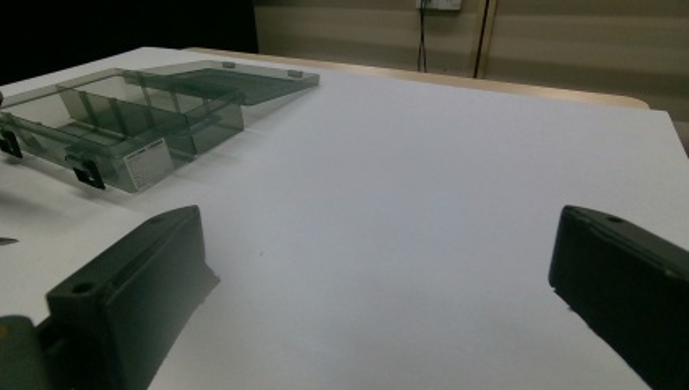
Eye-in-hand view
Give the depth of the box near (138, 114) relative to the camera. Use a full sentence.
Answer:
The distance from the camera to the box near (138, 114) comes out to 31.4 cm.
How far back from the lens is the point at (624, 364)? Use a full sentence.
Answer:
Relative to the camera, the point at (624, 364) sits at a depth of 14.6 cm.
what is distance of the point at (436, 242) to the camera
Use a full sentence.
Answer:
The range from the camera to the point at (436, 242) is 21.0 cm.
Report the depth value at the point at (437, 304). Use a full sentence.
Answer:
From the lens, the point at (437, 304) is about 17.5 cm away.
